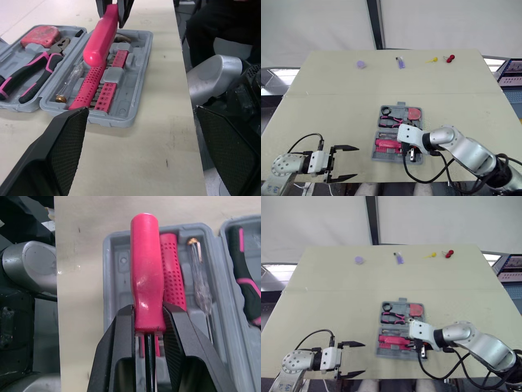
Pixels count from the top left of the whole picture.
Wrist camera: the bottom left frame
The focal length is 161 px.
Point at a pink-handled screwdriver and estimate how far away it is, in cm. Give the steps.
Pixel: (146, 289)
Edges: (134, 303), (162, 301)
Size in pixels = sqrt((162 - 134)**2 + (303 - 301)**2) = 28 px
Real size ~ 1.6 cm
Depth = focal length * real size / size in pixels = 161 * 1.6 / 28 = 9.2 cm
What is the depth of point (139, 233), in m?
0.105
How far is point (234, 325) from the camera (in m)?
0.150
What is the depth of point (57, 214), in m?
0.225
